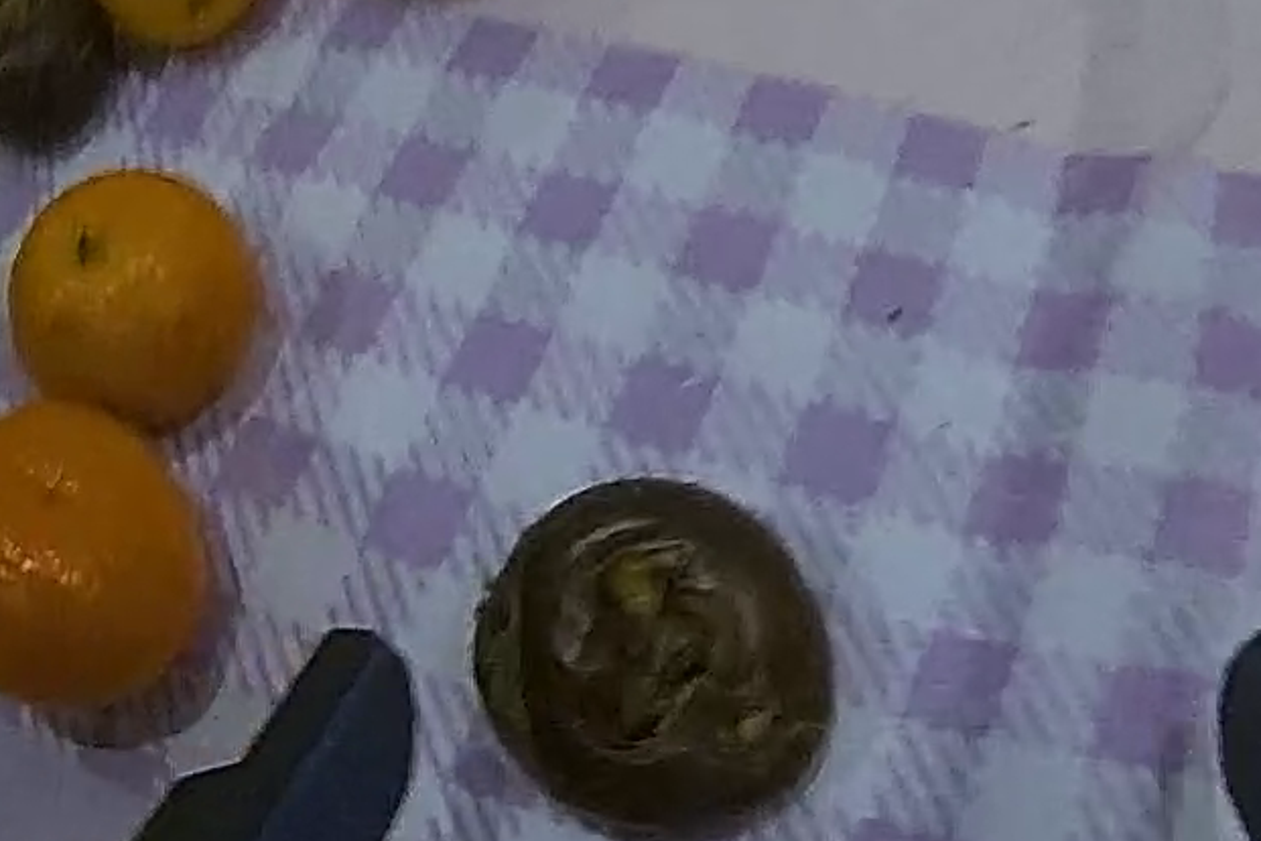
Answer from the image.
Measured from the camera, the dark brown round fruit at pixel <650, 642> is 13 cm away.
A gripper closing on the dark brown round fruit at pixel <650, 642> needs an opening of about 4 cm.
From the lens, the purple checked cloth at pixel <1069, 423> is about 17 cm away.
